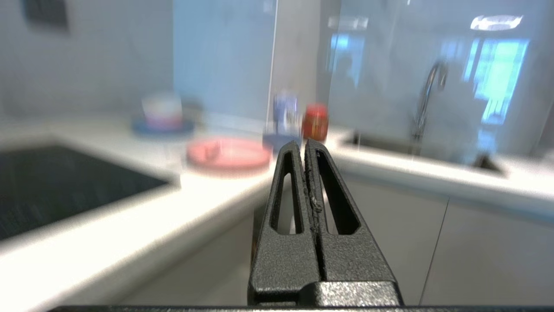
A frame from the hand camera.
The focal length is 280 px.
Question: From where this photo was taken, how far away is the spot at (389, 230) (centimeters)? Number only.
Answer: 84.0

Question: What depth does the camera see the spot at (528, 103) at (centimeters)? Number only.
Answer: 103.7

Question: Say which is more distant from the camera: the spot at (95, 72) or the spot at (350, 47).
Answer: spot at (350, 47)

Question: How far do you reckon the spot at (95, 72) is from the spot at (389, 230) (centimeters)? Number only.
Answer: 99.1

